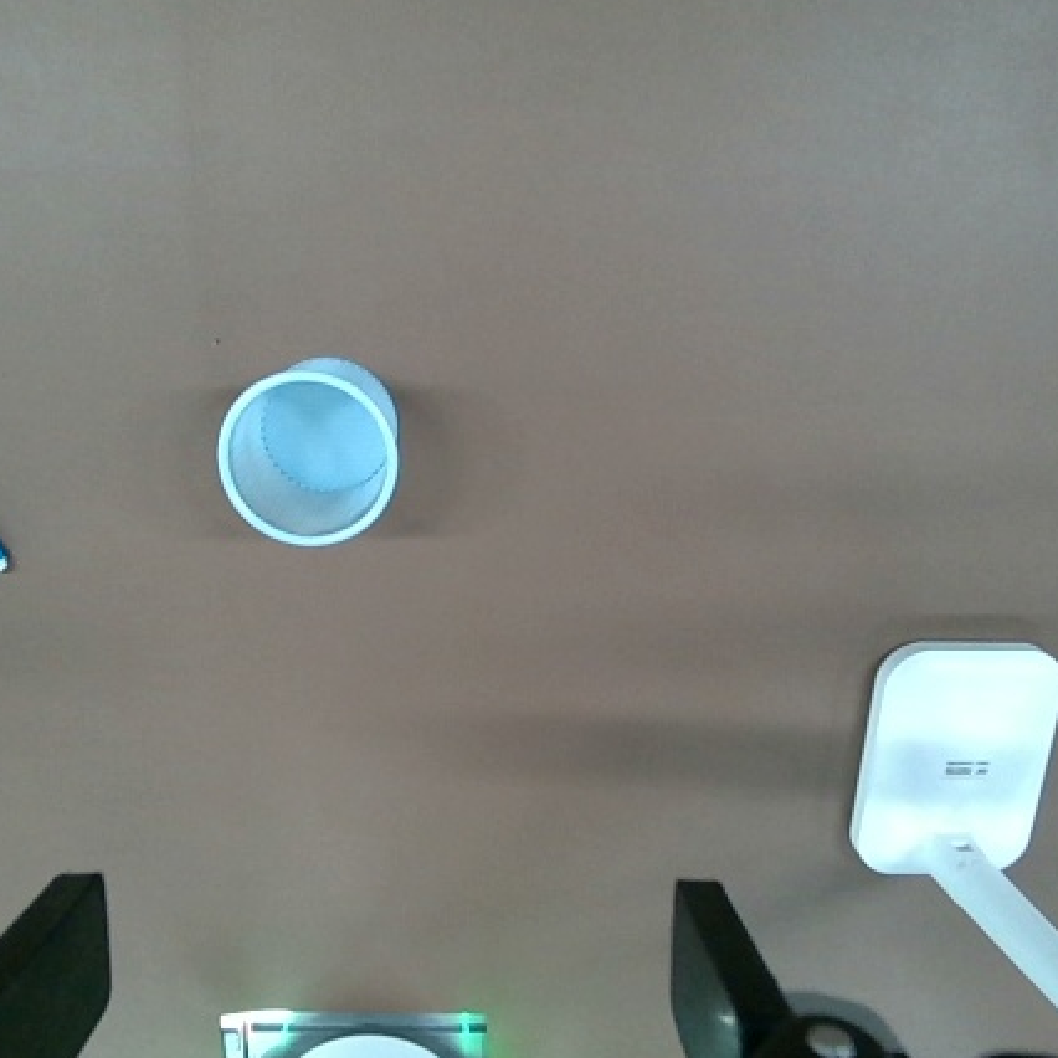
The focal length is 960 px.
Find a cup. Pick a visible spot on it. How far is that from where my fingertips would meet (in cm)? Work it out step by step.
Where the fingertips would meet: at (402, 902), depth ≈ 16.4 cm
Cup: at (306, 443), depth ≈ 57.4 cm
Forward = object depth - fingertip depth = 57.4 - 16.4 = 41.0 cm
Right of the fingertips ≈ -8.4 cm
Down from the fingertips ≈ -12.5 cm
Straight-line distance = sqrt(forward^2 + right^2 + down^2) = sqrt(41.0^2 + (-8.4)^2 + (-12.5)^2) = 43.7 cm
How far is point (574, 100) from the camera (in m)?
0.523
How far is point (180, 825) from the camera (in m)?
0.660
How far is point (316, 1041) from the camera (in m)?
0.722
